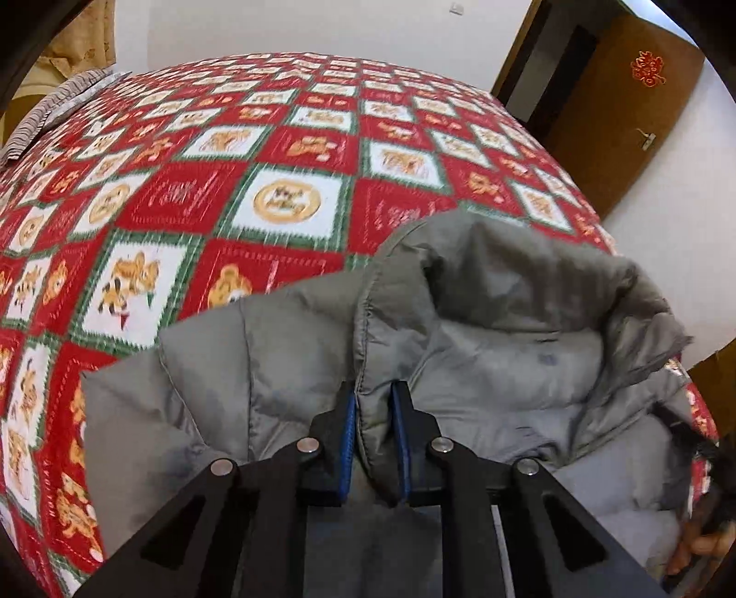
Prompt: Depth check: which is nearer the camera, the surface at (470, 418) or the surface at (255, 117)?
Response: The surface at (470, 418).

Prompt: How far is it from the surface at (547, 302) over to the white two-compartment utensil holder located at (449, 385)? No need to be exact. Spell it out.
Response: No white two-compartment utensil holder in view.

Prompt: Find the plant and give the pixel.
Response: Not found.

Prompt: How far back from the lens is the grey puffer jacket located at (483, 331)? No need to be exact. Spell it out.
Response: Six inches.

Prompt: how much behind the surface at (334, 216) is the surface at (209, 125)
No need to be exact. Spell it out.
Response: Two inches.

